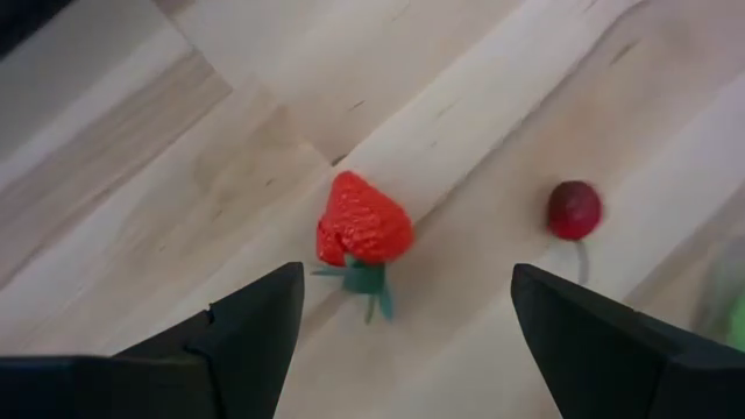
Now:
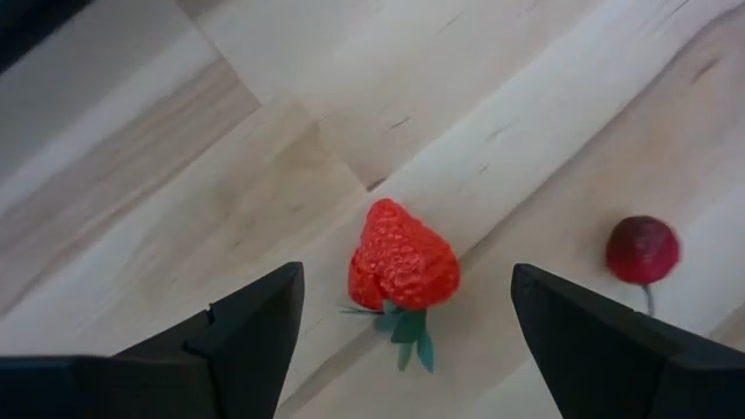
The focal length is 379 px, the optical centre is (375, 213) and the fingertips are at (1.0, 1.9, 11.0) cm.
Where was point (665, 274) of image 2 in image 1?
[593, 230]
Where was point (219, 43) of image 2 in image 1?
[193, 37]
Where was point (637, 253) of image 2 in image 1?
[570, 214]
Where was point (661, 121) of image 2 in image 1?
[589, 98]
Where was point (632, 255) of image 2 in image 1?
[566, 216]
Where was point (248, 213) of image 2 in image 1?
[226, 187]
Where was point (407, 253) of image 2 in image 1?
[364, 213]
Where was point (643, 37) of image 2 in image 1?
[569, 25]
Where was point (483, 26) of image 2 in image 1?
[427, 19]
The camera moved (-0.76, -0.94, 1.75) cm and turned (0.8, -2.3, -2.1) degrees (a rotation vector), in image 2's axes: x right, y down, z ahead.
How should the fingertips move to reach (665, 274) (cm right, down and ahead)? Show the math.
In image 1: (593, 230)
Lens distortion: small
With the camera's turn undone = (593, 230) rotated by (-0.8, 2.3, 2.1) degrees = (613, 244)
Disparity in x = 613 - 665 = -52 px
Pixels from centre = 613 - 375 = 238 px
Depth = (focal length * move right - pixels from centre * move ahead) / disparity = (379 * (-0.76) - 238 * 1.75) / (-52) = (-288.04 - 416.5) / (-52) = -704.54 / (-52) = 13.5 cm
Right of the camera ≈ 10.5 cm
Down from the camera ≈ 2.2 cm
From the fingertips = (right, down, depth) - fingertips = (10.5, 2.2, 13.5) - (1.0, 1.9, 11.0) = (9.5, 0.3, 2.5) cm
Is that point where the fingertips would close? no
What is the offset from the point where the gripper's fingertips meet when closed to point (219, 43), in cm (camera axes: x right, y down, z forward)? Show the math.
In image 1: (193, 37)
Lens distortion: small
With the camera's turn undone = (193, 37) rotated by (-0.8, 2.3, 2.1) degrees = (219, 40)
Disparity in y = 40 - 43 = -3 px, too small to triangulate
Depth ≈ 11.6 cm
Right of the camera = (x - centre x) * depth / focal length = (219 - 375) * 11.6 / 379 = -4.8 cm
Down from the camera = (y - centre y) * depth / focal length = (43 - 213) * 11.6 / 379 = -5.2 cm
From the fingertips = (right, down, depth) - fingertips = (-4.8, -5.2, 11.6) - (1.0, 1.9, 11.0) = (-5.8, -7.1, 0.6) cm
Is that point where the fingertips would close? no
